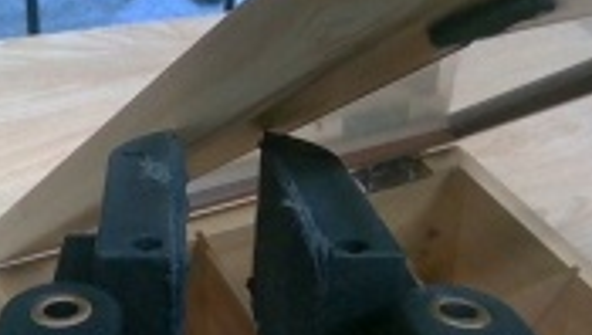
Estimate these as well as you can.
Operator: Report the depth value at the spot at (153,262).
A: 4.9 inches B: 3.0 inches
Robot: B
Operator: How far is the spot at (42,79) located from the spot at (157,52)?
A: 6.7 inches B: 3.4 inches
Robot: B
Operator: What distance is the spot at (52,302) from the camera at?
A: 1.8 inches B: 4.1 inches C: 2.7 inches
Robot: C
Operator: Of the spot at (42,79) and the spot at (427,333), which is a longer way from the camera?
A: the spot at (42,79) B: the spot at (427,333)
Robot: A
Operator: Relative to the camera, is the spot at (157,52) nearer than the spot at (18,326)?
A: No B: Yes
Robot: A
